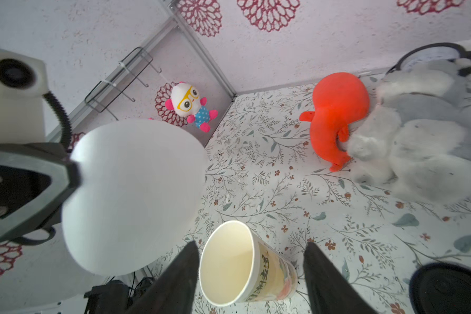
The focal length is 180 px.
EE vertical move in image to aim at the black round lid at (447, 289):
down
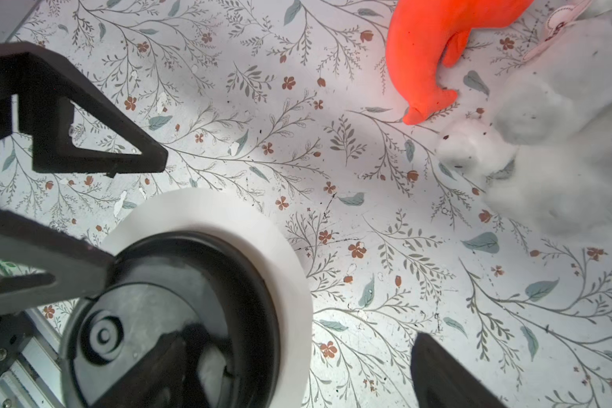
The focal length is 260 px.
EE vertical move in image to aim at the black round lid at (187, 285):
up
